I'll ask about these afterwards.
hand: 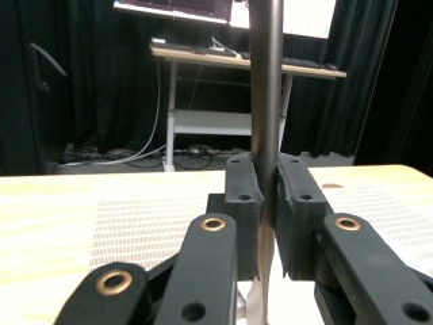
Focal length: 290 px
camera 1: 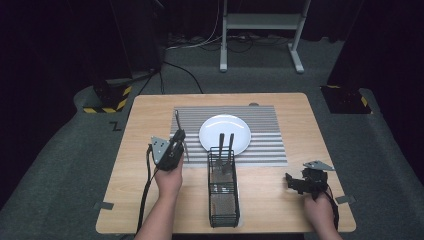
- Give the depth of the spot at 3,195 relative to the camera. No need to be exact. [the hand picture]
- The camera is 0.4 meters from the spot at 3,195.
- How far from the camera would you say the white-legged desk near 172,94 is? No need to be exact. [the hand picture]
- Depth: 1.7 meters.
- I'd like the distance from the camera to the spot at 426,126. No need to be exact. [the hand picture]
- Around 1.3 meters.
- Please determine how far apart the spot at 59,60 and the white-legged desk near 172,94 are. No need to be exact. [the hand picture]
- Somewhere around 0.6 meters.
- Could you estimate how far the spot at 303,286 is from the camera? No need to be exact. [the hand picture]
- Somewhere near 0.3 meters.
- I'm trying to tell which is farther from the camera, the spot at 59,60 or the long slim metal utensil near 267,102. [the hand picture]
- The spot at 59,60, it's more distant.
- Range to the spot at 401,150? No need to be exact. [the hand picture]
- It's roughly 1.3 meters from the lens.
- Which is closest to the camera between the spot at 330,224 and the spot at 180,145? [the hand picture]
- Should be the spot at 330,224.
